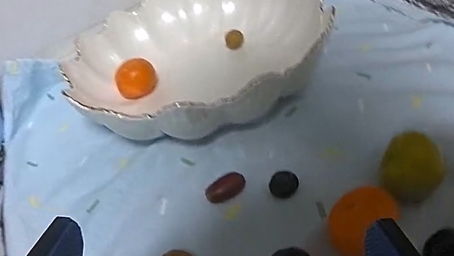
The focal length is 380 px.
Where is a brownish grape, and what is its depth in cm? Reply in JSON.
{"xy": [234, 39], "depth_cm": 43.3}
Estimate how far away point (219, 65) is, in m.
0.421
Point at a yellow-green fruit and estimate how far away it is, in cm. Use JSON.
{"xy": [410, 166], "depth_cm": 22.0}
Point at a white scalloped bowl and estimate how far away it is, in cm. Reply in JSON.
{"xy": [275, 80], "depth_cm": 27.8}
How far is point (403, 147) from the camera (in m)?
0.227
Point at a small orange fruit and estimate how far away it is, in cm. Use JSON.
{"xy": [135, 78], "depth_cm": 38.6}
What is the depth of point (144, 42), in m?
0.465
